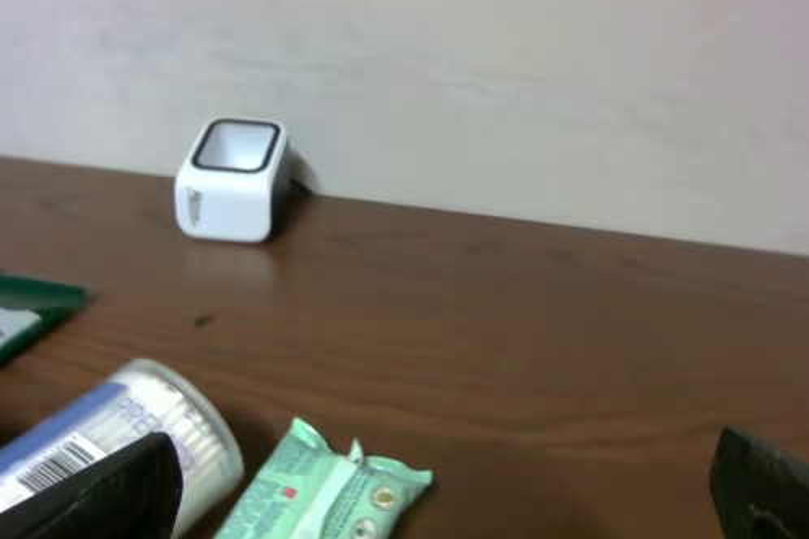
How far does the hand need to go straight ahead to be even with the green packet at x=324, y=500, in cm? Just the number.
10.8

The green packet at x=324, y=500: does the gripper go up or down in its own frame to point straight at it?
down

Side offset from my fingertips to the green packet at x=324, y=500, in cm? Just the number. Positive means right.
-5.3

